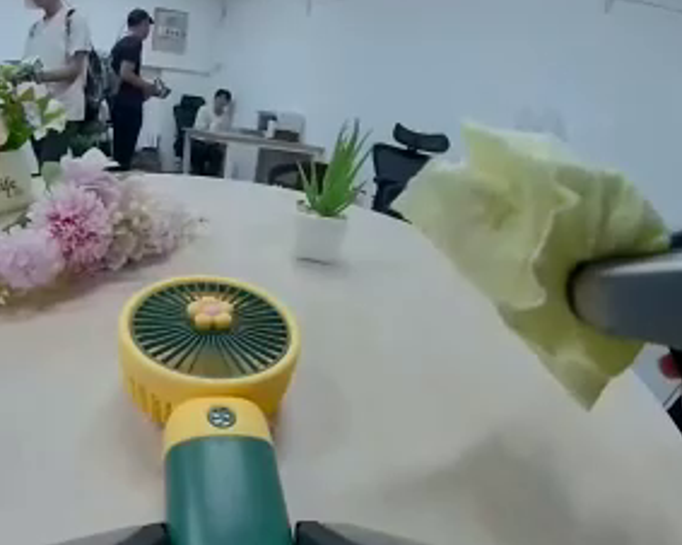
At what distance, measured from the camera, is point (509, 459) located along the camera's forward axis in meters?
0.178

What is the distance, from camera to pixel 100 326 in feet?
0.600

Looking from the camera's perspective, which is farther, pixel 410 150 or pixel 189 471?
pixel 410 150

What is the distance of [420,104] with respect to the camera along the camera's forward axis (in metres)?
2.906

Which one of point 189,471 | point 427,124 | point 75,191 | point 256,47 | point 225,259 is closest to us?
point 189,471

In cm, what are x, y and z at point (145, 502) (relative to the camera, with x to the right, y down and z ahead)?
(-6.5, 8.0, 9.7)

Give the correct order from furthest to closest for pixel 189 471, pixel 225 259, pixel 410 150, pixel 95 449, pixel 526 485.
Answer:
pixel 410 150 → pixel 225 259 → pixel 526 485 → pixel 95 449 → pixel 189 471

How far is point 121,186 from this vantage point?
0.250m

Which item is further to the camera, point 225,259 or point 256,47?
point 256,47

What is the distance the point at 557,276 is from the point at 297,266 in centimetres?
24.8

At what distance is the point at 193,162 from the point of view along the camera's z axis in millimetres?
3813

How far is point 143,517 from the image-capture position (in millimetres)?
92

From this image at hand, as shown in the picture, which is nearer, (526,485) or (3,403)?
(3,403)

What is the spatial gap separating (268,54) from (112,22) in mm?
1924

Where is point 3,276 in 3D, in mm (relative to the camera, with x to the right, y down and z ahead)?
(-204, -8, 165)

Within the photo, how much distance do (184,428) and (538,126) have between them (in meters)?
2.767

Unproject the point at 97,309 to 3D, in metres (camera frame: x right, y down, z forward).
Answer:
(-0.153, 0.019, 0.198)

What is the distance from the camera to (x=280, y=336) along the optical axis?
134 mm

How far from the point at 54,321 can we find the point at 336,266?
0.875ft

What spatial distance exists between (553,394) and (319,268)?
0.738ft

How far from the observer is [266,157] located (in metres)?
3.780

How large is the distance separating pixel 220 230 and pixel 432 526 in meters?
0.364

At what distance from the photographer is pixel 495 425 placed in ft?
0.663
